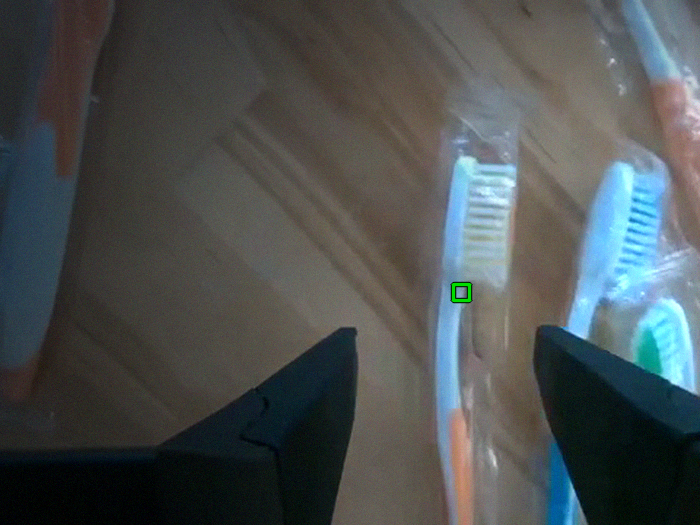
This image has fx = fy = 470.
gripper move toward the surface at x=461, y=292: right by 0.1 inches, then up by 0.2 inches, then forward by 0.6 inches
